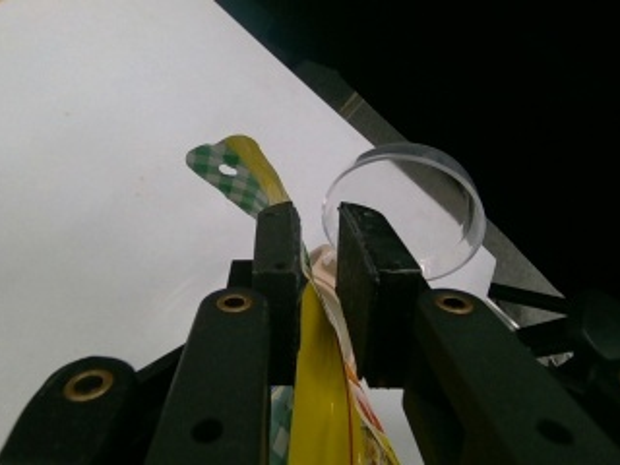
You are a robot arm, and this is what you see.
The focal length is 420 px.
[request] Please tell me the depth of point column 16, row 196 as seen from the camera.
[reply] Around 10.2 inches
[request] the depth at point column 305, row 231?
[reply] Around 14.6 inches
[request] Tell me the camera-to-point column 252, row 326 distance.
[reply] Around 2.7 inches
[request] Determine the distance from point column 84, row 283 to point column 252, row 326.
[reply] Around 9.3 inches
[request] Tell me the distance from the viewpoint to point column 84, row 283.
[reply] Around 10.3 inches
